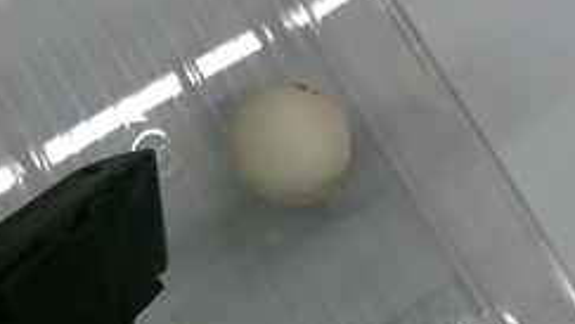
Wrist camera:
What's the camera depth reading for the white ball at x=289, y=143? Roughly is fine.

About 170mm.

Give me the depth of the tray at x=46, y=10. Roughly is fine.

About 206mm.

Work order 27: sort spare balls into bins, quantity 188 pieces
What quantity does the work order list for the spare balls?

188 pieces

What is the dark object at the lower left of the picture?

It looks like the black tip of your own gripper.

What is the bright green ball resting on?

The ball is off-white, not green; it's on clear plastic.

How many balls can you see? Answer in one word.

One

